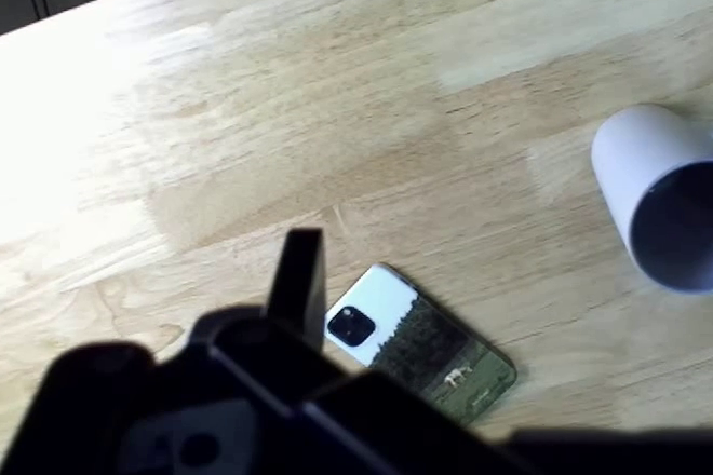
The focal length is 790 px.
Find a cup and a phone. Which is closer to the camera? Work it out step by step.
Cup: pixel (635, 157), depth ≈ 46.7 cm
Phone: pixel (443, 356), depth ≈ 60.6 cm
Compare the depths: 46.7 < 60.6
Closer to the camera: cup
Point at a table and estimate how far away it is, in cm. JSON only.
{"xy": [366, 129], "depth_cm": 55.2}
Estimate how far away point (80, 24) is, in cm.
53.2
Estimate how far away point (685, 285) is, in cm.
45.2
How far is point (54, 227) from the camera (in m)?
0.584
